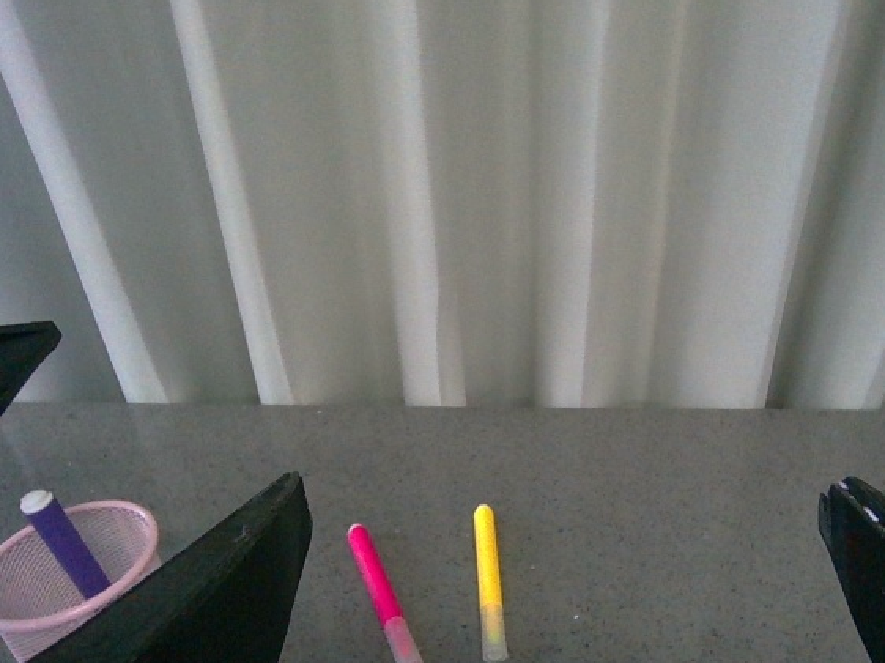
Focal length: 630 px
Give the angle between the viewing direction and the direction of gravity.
63 deg
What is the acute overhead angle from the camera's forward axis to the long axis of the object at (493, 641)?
2 deg
